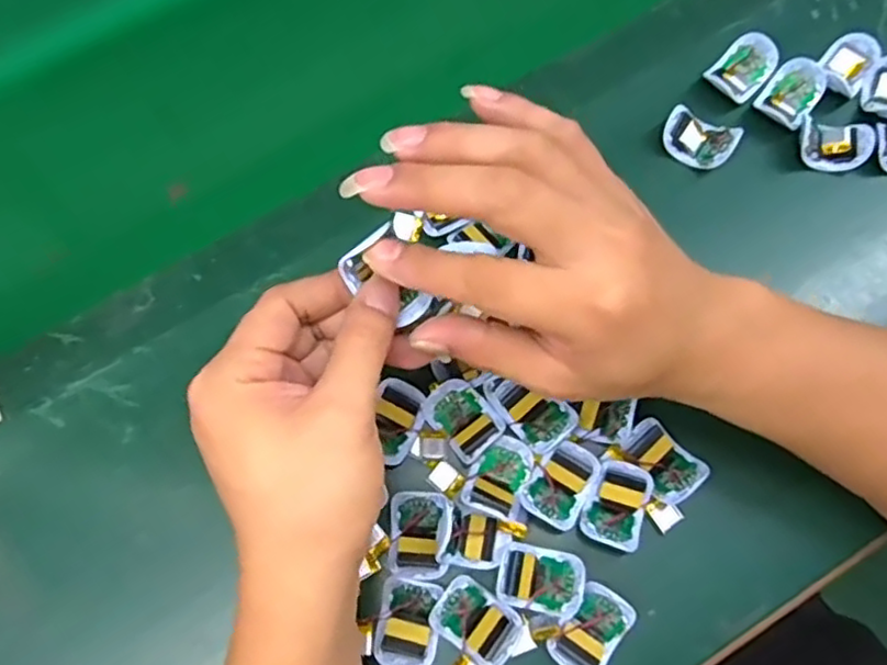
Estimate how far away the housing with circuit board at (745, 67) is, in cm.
44.3
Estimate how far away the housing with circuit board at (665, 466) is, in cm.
37.2
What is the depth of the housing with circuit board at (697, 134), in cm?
43.2
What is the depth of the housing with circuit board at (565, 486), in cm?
36.5
